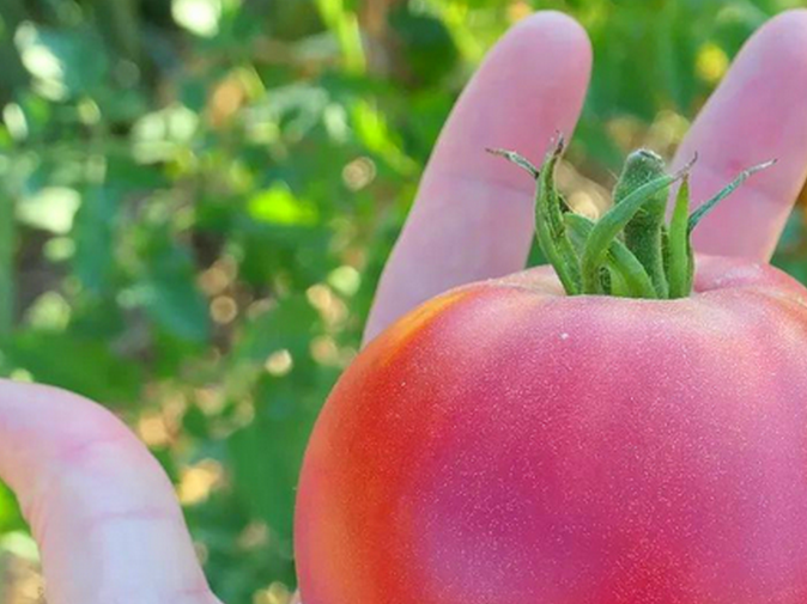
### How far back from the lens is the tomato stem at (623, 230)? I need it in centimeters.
26 cm

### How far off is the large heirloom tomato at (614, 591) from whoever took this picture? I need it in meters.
0.25 m

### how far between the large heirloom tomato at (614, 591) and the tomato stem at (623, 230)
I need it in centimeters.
5 cm

